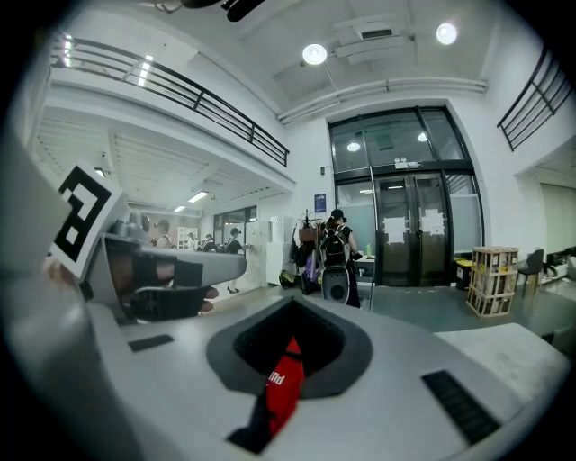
Taking depth into account, the spot at pixel (225, 306) and the spot at pixel (225, 162) are 255 cm apart.
Taking depth into account, the spot at pixel (254, 140) and the spot at pixel (233, 176) are 97 cm apart.
Taking depth into account, the spot at pixel (210, 125) and the spot at pixel (298, 221) are 237 cm apart.
The camera's distance to the spot at pixel (210, 125) comes out to 151 cm.
